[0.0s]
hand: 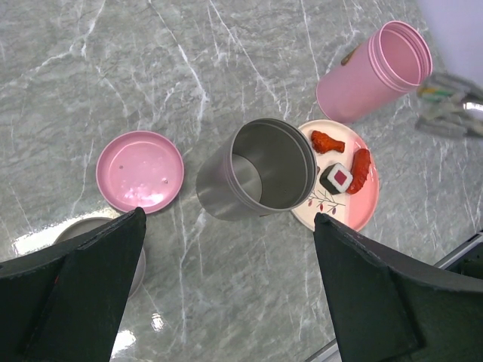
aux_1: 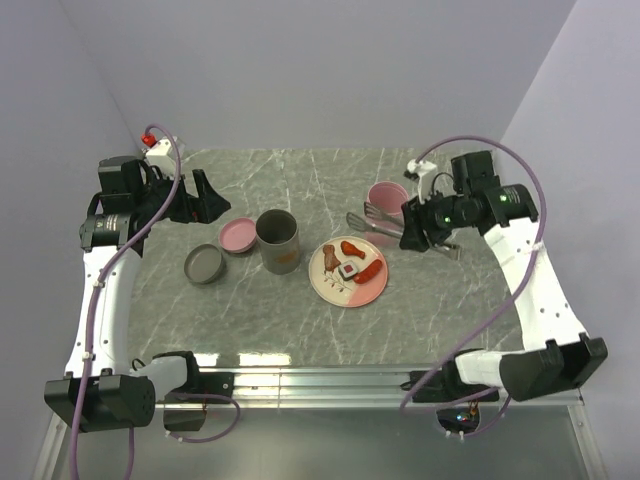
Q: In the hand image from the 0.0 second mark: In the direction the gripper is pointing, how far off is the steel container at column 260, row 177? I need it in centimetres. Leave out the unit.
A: 22.5
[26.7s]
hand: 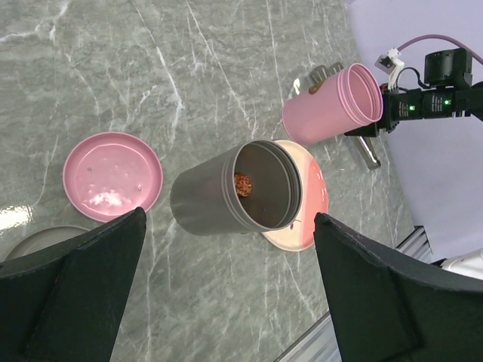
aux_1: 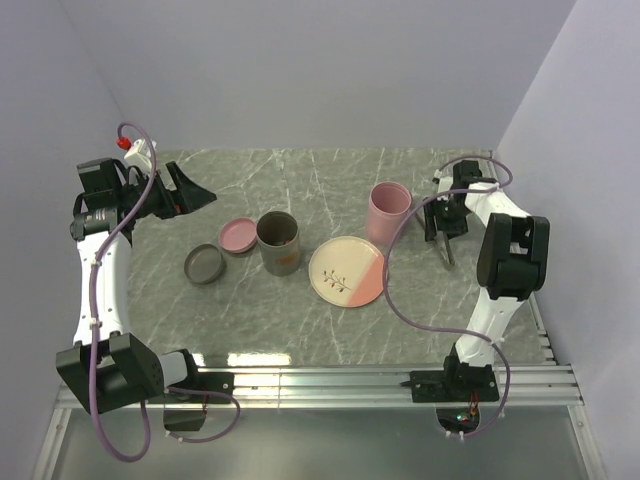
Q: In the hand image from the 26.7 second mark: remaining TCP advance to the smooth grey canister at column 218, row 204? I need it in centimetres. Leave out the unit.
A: 10.9
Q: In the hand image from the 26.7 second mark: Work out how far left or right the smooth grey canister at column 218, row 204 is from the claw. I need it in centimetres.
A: 2.0 to the left
